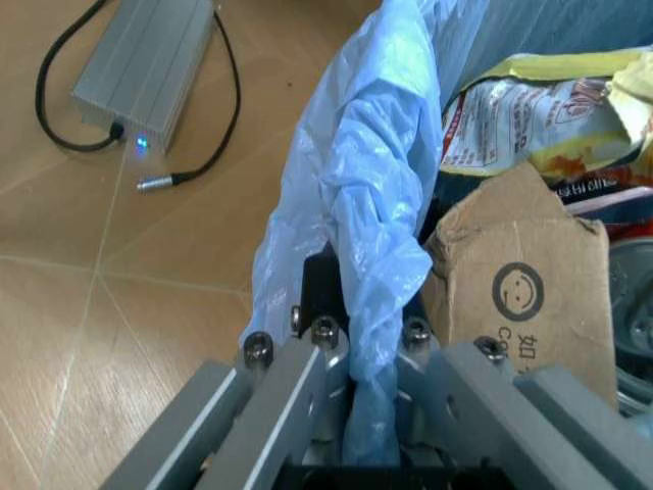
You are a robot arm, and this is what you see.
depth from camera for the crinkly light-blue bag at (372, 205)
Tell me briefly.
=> It's about 77 mm away.
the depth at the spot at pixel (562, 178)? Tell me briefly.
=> Approximately 97 mm.
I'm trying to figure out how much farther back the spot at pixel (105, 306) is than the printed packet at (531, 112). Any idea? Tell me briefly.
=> Approximately 371 mm.
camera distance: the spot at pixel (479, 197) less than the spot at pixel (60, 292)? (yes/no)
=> yes
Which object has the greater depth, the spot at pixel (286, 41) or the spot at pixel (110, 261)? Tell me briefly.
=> That would be the spot at pixel (286, 41).
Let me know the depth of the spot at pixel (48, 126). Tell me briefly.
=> It's roughly 513 mm from the lens.
